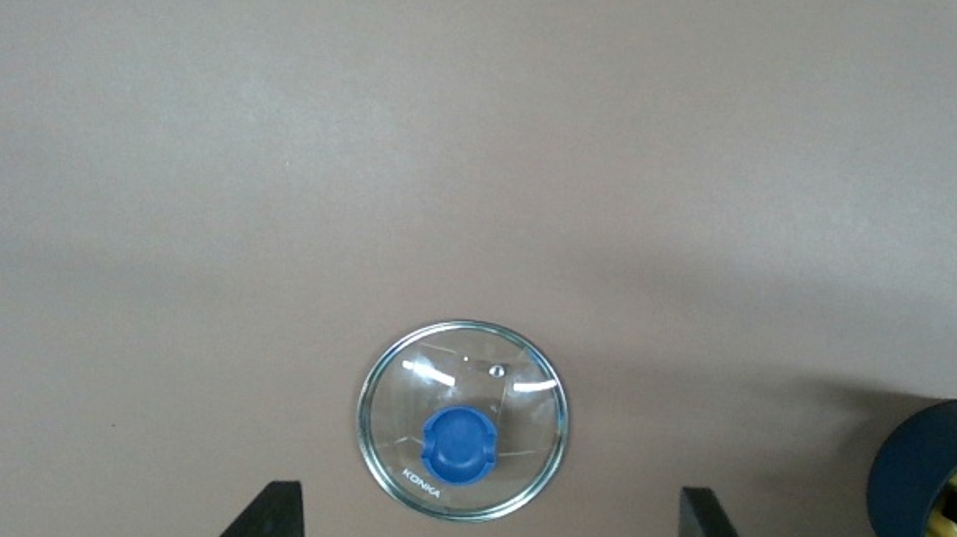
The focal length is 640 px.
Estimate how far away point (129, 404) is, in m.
0.512
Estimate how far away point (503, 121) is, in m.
0.500
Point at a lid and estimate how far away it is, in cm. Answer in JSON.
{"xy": [462, 420], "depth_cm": 47.9}
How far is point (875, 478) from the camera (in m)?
0.542
